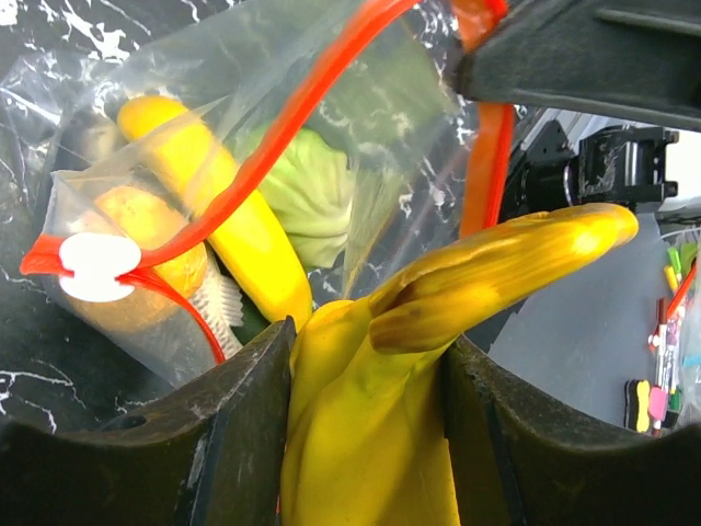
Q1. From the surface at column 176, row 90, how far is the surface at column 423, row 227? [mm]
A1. roughly 235 millimetres

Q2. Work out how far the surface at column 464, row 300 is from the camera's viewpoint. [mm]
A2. roughly 92 millimetres

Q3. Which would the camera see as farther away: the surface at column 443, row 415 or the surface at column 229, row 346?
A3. the surface at column 229, row 346

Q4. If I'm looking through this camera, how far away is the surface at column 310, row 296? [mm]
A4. roughly 267 millimetres

